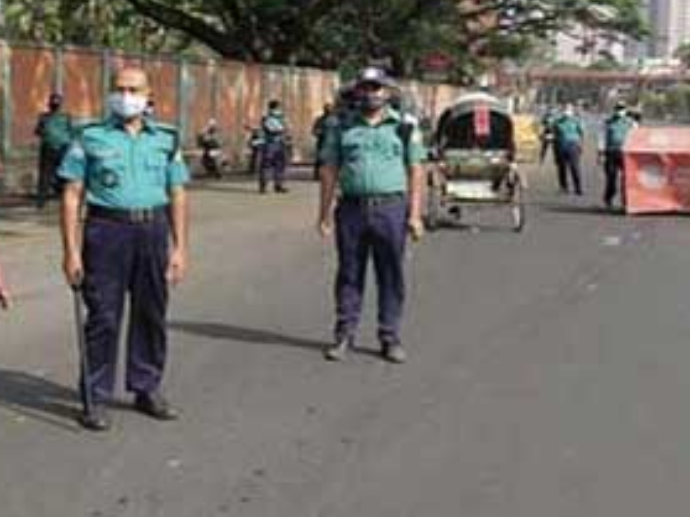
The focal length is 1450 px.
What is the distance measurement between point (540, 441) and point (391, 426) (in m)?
0.74

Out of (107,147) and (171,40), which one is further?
(171,40)

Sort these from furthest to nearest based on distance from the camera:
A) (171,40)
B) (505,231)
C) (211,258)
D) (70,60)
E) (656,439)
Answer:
(171,40), (70,60), (505,231), (211,258), (656,439)

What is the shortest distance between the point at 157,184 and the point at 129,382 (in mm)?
1012

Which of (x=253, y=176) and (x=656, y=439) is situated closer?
(x=656, y=439)

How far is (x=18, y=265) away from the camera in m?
13.9

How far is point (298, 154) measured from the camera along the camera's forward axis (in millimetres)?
40742

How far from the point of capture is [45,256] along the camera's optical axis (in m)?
14.9

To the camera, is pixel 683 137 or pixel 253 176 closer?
pixel 683 137

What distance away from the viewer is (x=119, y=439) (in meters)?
6.77

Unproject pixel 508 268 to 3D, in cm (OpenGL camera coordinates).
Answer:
(157, -10, -1426)

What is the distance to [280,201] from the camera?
23717mm

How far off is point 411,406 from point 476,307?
12.6ft

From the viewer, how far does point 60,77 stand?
2756 centimetres

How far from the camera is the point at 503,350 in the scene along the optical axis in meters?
9.50

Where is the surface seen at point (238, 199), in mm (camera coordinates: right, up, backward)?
(-1765, 984, -24034)

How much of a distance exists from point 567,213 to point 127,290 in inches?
586

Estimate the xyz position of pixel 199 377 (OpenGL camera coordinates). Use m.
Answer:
(-0.85, -0.69, -8.37)

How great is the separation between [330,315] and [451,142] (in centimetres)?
896

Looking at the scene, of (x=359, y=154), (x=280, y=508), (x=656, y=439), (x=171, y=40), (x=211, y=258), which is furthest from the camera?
(x=171, y=40)

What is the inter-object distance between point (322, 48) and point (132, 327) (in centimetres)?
4401

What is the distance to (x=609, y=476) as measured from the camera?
6302mm

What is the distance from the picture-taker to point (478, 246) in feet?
54.0
